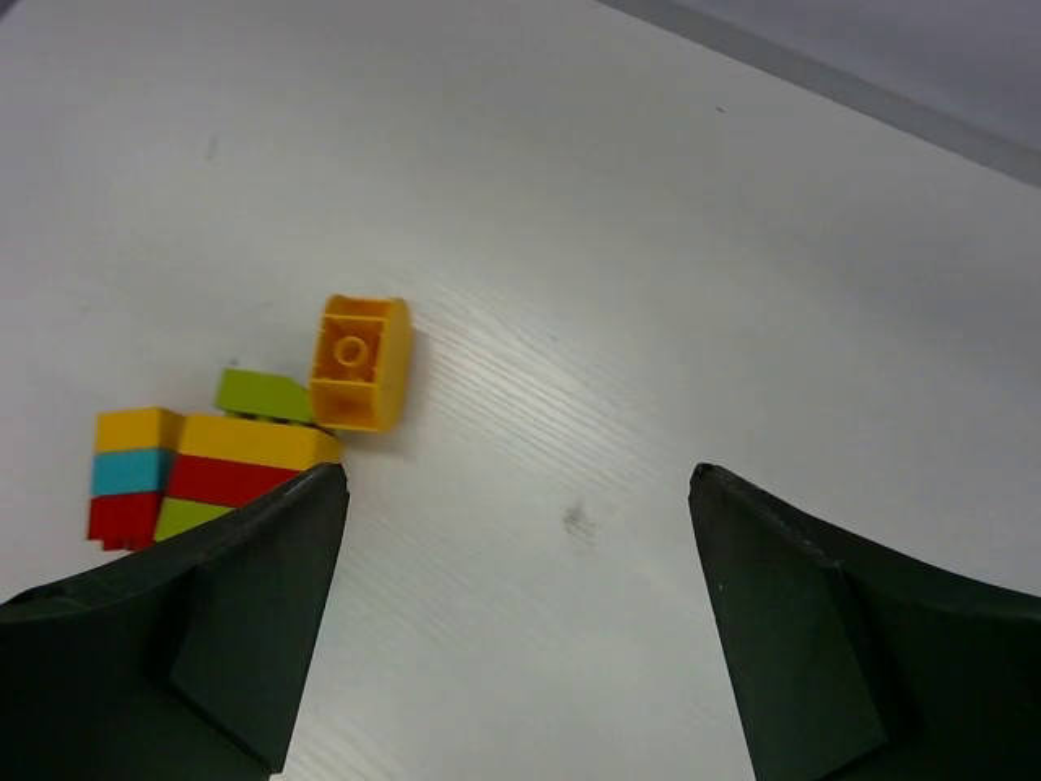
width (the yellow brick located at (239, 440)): 1.8 centimetres
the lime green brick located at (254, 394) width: 1.9 centimetres
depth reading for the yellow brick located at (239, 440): 27.8 centimetres
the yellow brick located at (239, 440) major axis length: 6.8 centimetres
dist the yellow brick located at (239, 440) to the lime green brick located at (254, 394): 2.1 centimetres
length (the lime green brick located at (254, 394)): 4.2 centimetres
